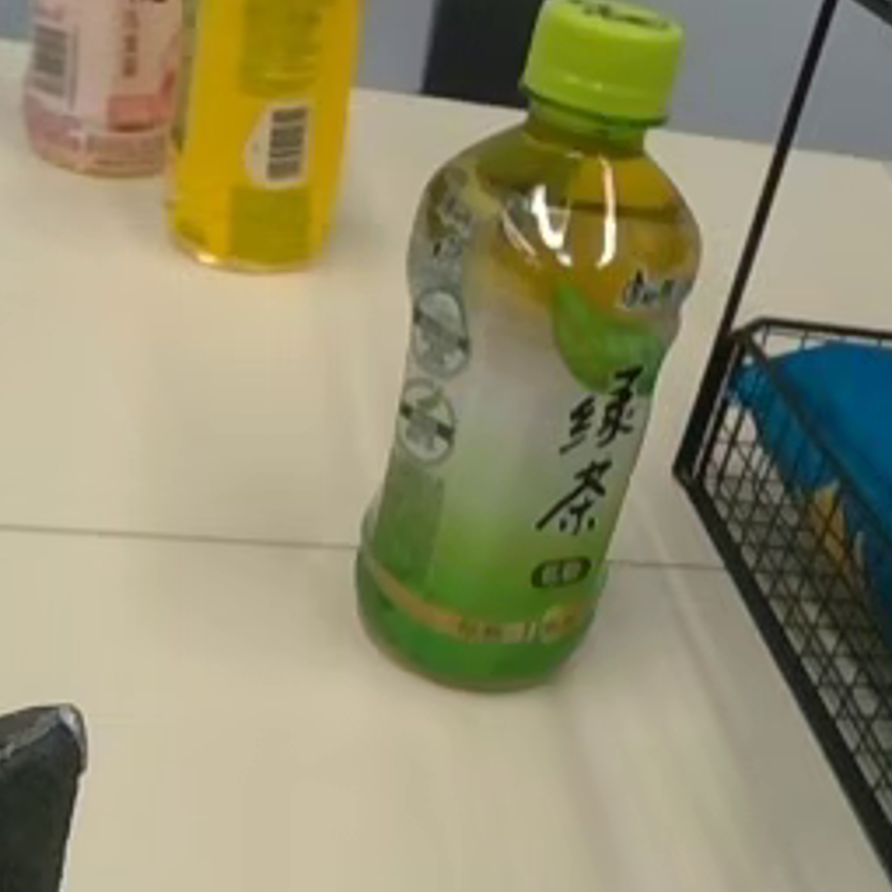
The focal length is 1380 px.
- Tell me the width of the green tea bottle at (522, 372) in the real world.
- Around 6 centimeters.
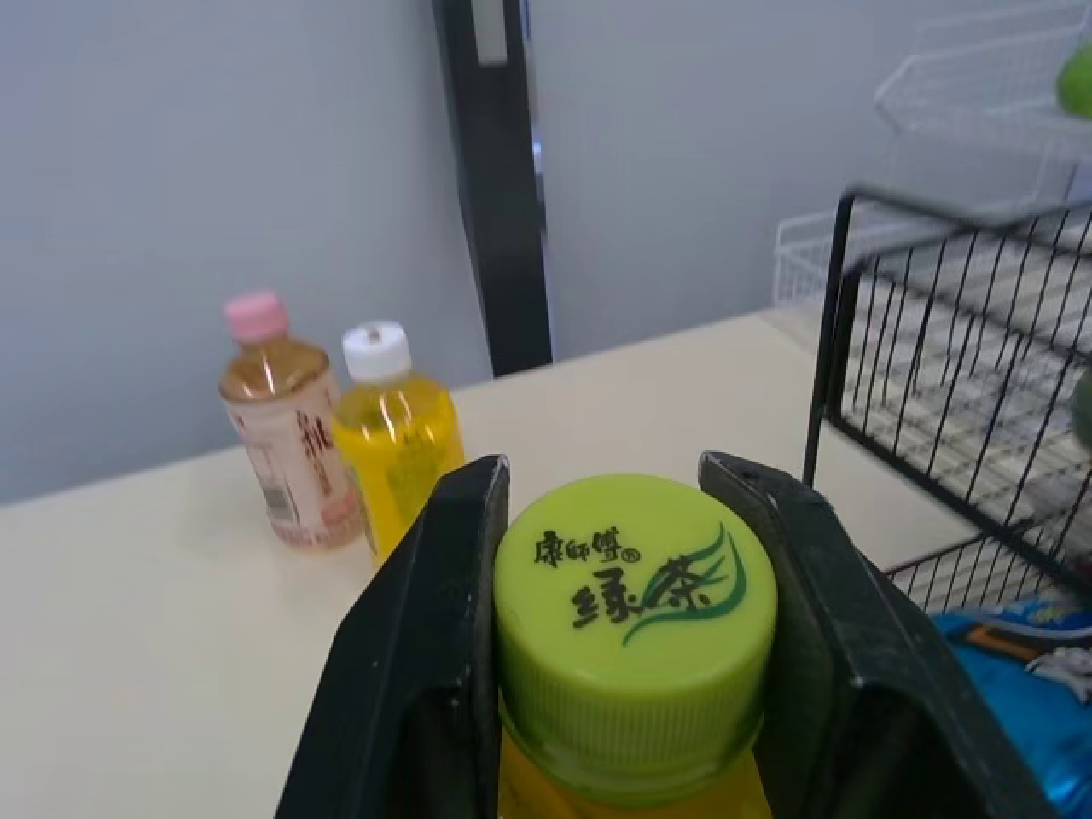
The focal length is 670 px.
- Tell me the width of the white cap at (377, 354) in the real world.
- Around 3 centimeters.
